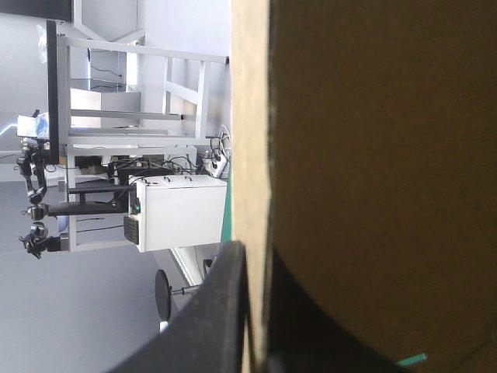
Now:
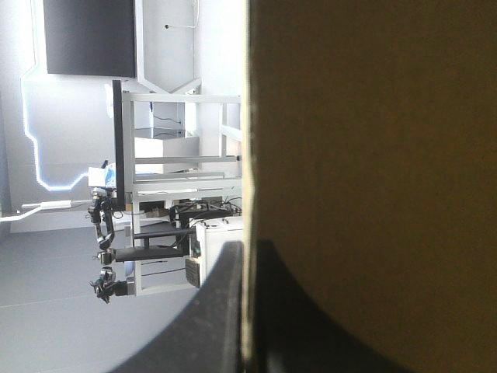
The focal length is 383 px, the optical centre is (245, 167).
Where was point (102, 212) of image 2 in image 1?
[32, 165]
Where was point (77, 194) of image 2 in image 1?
[4, 144]
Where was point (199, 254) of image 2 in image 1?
[138, 211]
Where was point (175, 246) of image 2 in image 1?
[113, 203]
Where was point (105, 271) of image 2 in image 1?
[36, 226]
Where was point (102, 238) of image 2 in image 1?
[33, 191]
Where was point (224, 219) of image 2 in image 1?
[165, 177]
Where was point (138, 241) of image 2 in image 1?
[73, 196]
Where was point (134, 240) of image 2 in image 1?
[69, 195]
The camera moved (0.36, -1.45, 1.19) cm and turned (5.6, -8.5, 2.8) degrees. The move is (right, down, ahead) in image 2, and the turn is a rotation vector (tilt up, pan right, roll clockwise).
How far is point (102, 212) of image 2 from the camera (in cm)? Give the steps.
Same point in image 1: (32, 165)
Lens distortion: small
Without the rotation = (32, 165) rotated by (-5.6, 8.5, -2.8) degrees = (101, 210)
Shift in y = 210 - 212 = -2 px, too small to triangulate
Depth by eye: about 239.6 cm
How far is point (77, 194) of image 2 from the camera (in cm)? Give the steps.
Same point in image 1: (4, 144)
Lens distortion: small
Without the rotation = (4, 144) rotated by (-5.6, 8.5, -2.8) degrees = (77, 191)
Shift in y = 191 - 194 = -3 px, too small to triangulate
Depth by eye: about 480.8 cm
